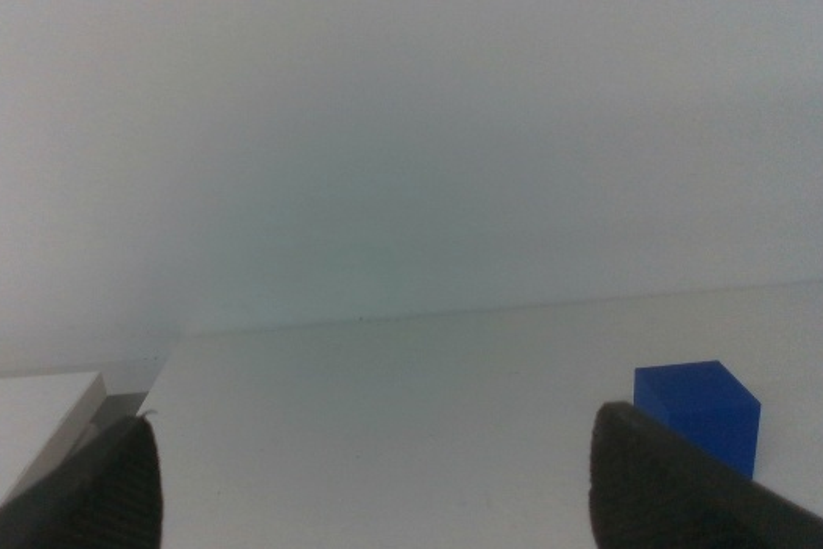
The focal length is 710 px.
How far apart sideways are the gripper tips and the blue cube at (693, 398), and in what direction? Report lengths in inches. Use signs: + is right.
+7.2
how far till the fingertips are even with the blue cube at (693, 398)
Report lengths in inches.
9.3
